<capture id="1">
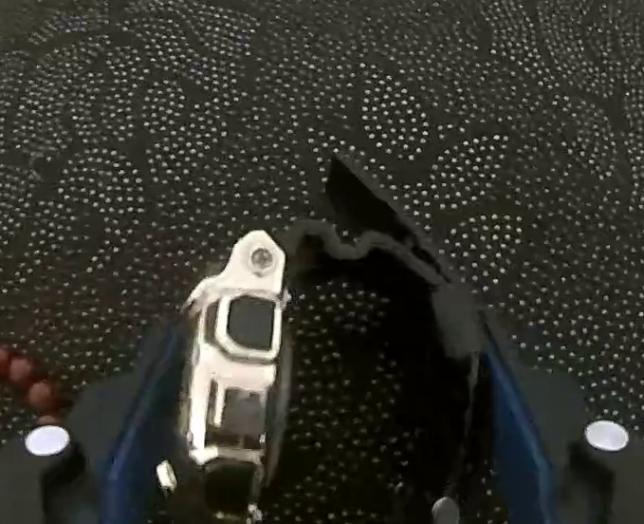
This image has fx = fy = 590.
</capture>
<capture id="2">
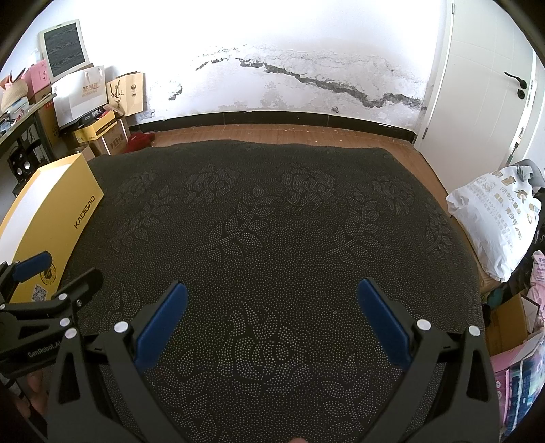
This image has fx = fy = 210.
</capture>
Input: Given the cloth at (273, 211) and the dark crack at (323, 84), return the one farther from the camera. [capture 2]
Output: the dark crack
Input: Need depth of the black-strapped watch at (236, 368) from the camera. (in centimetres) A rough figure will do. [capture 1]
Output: 8 cm
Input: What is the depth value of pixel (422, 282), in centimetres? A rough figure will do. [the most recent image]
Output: 22 cm
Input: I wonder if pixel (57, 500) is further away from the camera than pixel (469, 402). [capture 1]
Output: no
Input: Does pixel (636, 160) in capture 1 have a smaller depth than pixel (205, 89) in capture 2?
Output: yes
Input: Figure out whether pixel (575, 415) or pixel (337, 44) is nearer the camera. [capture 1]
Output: pixel (575, 415)
